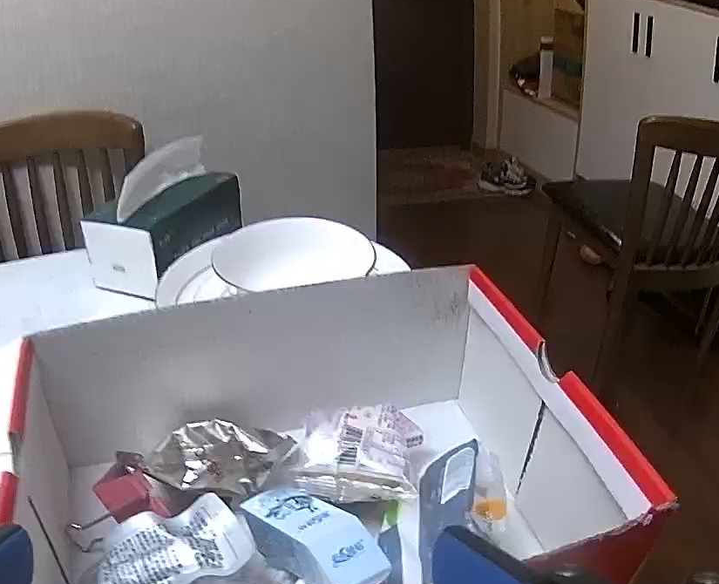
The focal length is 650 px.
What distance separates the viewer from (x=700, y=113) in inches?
72.93

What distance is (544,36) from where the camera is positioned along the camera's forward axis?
2.723 meters

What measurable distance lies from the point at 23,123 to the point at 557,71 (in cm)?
223.7

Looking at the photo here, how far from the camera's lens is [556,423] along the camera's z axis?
0.324 m

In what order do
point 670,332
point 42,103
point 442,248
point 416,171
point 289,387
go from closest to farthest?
point 289,387, point 42,103, point 670,332, point 442,248, point 416,171

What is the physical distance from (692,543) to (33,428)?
1.390 meters

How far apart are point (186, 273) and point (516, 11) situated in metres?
2.841

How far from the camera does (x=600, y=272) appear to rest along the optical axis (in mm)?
2236

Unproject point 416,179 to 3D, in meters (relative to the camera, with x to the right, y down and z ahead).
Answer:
(0.261, -0.501, 2.879)

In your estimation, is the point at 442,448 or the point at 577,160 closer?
the point at 442,448

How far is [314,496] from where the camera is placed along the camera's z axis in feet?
1.072

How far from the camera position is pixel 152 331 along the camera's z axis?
1.180ft

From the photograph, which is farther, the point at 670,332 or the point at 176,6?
the point at 670,332

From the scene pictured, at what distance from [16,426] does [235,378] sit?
14.7cm

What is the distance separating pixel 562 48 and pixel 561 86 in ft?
0.555

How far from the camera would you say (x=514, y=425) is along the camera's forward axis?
1.222ft

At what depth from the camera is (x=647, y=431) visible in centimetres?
153.6

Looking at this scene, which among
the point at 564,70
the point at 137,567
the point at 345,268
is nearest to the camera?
the point at 137,567

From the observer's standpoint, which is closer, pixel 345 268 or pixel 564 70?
pixel 345 268

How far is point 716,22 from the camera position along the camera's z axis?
169.3 cm

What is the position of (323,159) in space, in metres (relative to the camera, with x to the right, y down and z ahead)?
(-0.072, -0.290, 1.410)

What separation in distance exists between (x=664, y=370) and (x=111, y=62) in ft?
5.386

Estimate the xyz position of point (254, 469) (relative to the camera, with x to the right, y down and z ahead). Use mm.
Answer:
(-55, 95, 337)
